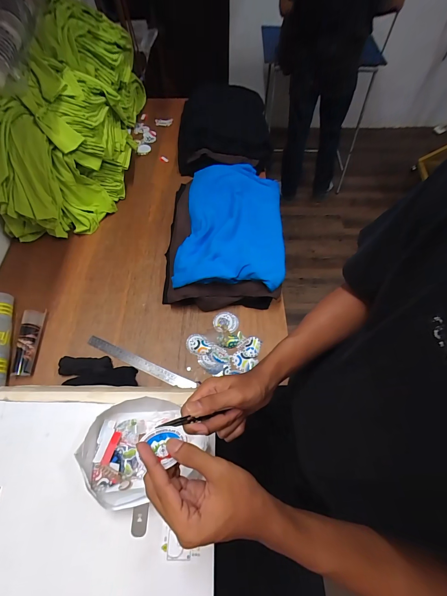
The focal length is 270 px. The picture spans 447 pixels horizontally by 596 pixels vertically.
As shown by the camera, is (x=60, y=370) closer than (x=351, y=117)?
Yes

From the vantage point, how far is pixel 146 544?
426 millimetres

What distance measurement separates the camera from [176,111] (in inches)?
51.25

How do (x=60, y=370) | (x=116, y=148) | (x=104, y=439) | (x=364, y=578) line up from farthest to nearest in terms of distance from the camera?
(x=116, y=148) → (x=60, y=370) → (x=104, y=439) → (x=364, y=578)

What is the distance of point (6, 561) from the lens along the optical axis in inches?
16.26

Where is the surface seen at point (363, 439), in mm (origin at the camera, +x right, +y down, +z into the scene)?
(167, 170, 327)

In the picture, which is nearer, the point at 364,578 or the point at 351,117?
the point at 364,578

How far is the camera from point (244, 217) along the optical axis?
0.962m

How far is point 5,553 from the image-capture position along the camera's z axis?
41.8 centimetres

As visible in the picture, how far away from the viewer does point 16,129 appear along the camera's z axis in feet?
2.436

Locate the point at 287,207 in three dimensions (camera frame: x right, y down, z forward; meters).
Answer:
(0.515, -0.731, 2.196)

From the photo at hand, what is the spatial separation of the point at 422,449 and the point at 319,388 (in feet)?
0.611

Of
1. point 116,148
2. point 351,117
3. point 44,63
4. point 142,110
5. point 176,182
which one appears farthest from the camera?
point 351,117

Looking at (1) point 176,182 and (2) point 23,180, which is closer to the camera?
(2) point 23,180

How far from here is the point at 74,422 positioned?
0.505 m

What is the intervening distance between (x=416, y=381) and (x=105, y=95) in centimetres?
114.2

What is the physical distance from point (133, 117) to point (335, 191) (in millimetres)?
1790

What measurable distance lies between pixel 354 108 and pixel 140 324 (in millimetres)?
2538

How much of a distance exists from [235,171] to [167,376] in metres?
0.761

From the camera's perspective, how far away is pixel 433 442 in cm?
24.5

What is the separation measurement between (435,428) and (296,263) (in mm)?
1729

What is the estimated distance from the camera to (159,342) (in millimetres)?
761

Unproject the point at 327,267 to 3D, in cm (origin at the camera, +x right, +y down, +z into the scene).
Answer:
(73.5, -21.4, 192.4)
